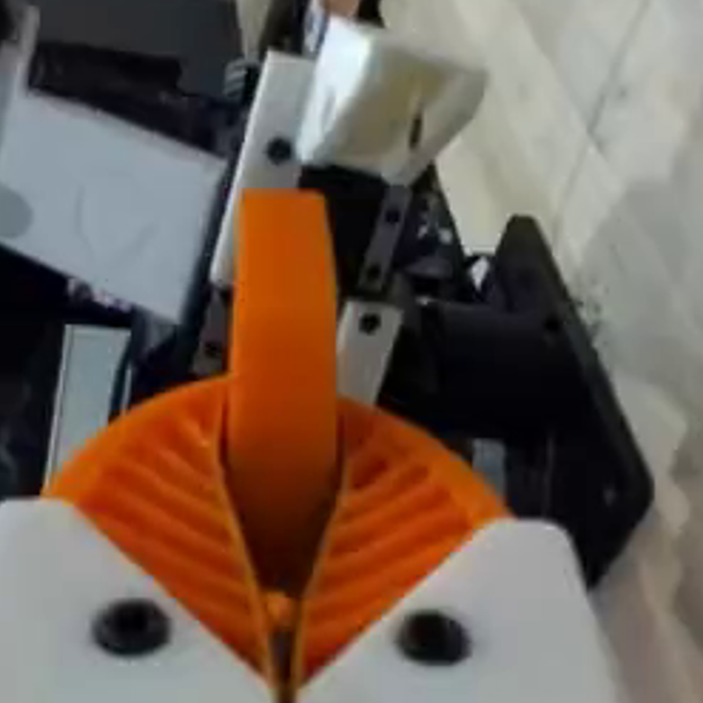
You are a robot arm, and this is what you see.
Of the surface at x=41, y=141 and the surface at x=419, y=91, the surface at x=419, y=91 is lower.
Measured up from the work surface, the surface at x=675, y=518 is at 0.0 centimeters.
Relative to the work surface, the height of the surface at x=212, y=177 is 19.5 centimeters.
